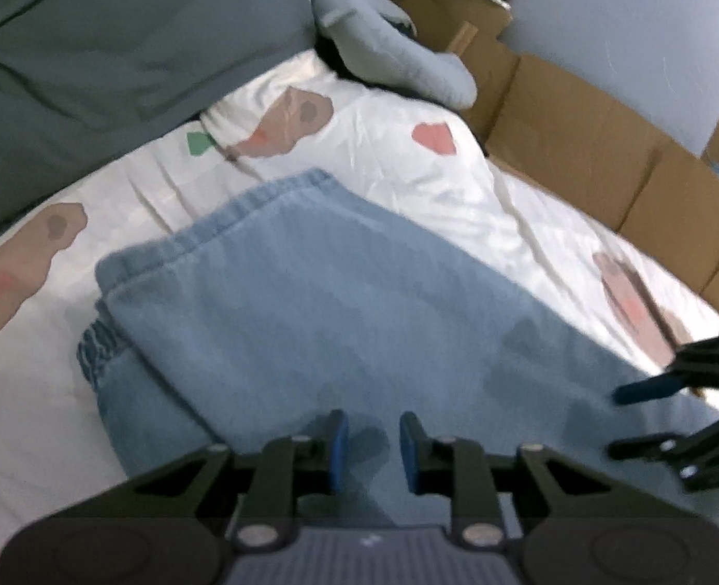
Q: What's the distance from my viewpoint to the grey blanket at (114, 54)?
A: 10.7 inches
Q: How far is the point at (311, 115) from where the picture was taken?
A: 16.2 inches
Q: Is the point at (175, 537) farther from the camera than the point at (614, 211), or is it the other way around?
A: The point at (614, 211)
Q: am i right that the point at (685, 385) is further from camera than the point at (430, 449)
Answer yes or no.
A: Yes
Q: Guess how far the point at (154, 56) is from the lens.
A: 12.2 inches
